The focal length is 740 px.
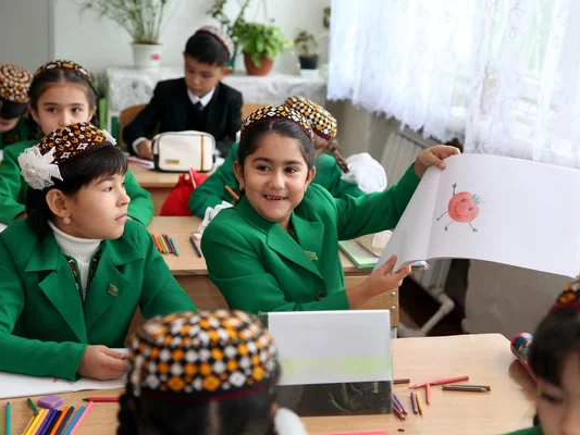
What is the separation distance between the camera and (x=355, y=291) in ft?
5.11

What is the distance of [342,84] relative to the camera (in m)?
5.09

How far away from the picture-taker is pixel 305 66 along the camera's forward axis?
18.4 ft

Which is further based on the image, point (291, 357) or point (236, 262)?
point (236, 262)

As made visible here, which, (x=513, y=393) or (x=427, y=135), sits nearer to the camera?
(x=513, y=393)

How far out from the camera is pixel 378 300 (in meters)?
2.26

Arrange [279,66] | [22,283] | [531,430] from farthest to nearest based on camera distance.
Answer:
[279,66] → [22,283] → [531,430]

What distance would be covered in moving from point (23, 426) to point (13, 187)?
5.18ft

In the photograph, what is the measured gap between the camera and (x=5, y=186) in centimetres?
268

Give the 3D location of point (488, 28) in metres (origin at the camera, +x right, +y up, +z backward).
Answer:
(0.82, 0.78, -3.05)

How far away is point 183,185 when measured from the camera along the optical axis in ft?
10.3

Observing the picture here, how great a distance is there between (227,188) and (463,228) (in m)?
1.46

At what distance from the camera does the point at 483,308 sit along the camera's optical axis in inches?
135

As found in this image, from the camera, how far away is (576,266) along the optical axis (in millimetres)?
1458

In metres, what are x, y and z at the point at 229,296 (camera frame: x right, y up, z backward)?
(-0.14, -0.18, -1.69)

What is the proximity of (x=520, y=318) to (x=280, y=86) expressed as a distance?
9.57 ft

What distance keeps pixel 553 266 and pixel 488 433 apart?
1.17 ft

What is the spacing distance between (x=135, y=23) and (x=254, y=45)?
93 cm

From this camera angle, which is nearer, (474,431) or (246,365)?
(246,365)

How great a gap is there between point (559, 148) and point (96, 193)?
5.75ft

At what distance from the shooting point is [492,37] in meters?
3.00

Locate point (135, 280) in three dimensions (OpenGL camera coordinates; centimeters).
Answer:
(-36, -15, -173)

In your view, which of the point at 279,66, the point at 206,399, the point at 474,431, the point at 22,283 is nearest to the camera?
the point at 206,399
